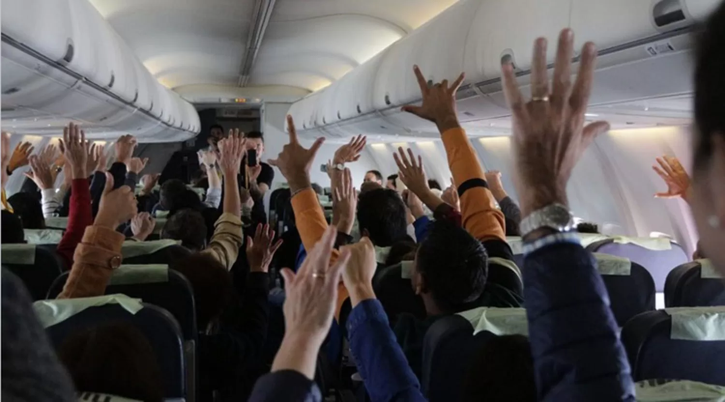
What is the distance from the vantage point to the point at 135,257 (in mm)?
3416

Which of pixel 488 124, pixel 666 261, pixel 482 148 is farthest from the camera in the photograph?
pixel 482 148

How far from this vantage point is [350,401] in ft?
12.7

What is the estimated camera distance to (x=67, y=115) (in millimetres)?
6250

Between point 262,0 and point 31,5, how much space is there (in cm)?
367

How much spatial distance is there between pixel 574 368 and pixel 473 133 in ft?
23.1

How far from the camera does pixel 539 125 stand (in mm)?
1043

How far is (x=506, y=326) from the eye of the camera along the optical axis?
1.82m

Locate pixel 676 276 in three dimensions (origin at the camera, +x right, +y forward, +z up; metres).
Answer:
(1.41, 2.87, -0.34)

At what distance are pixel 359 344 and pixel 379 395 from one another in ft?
0.41

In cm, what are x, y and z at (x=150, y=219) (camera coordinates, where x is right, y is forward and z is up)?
(-146, 438, -13)

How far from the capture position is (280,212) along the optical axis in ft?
29.0

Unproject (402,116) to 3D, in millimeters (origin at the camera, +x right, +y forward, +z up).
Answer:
(456, 7297, 970)

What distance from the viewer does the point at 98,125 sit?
8117 mm

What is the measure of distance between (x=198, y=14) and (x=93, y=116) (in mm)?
1917

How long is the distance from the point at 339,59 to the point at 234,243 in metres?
7.89

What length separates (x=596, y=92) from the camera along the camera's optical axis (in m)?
3.85

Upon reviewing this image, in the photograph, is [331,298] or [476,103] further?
[476,103]

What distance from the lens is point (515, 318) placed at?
72.7 inches

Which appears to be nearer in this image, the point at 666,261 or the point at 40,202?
the point at 666,261

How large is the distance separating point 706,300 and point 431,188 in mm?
6529

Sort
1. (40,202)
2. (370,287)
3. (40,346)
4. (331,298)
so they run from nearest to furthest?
(40,346), (331,298), (370,287), (40,202)

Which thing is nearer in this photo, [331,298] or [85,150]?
[331,298]
